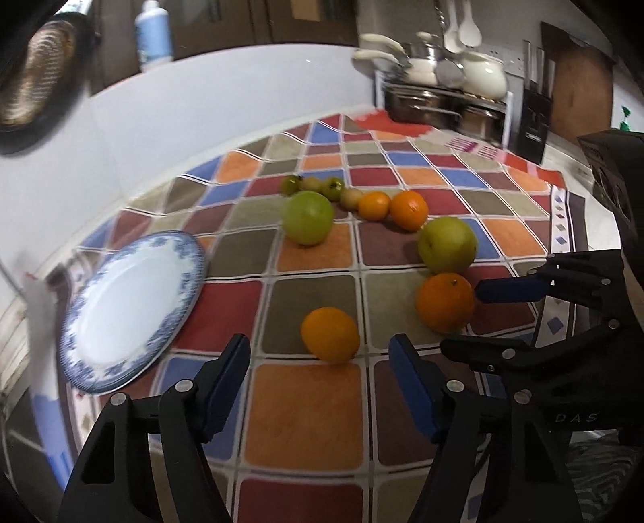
**Which sits closer to the camera, the spot at pixel (223, 407) or the empty blue-rimmed white plate @ (133, 309), in this frame?**
the spot at pixel (223, 407)

**Could you check which is nearer to the camera, the spot at pixel (119, 213) or the spot at pixel (349, 285)?**
the spot at pixel (349, 285)

**From the camera's point of view, which is nearer: the spot at pixel (400, 133) or the spot at pixel (494, 210)?**
the spot at pixel (494, 210)

**What distance separates the spot at pixel (206, 164) from the camera?**
~36 cm

**How far from the camera would you say the spot at pixel (219, 446) is?**
~11 cm

**I'd like to know the distance between the empty blue-rimmed white plate @ (133, 309) and the spot at pixel (219, 446).**
~16 cm

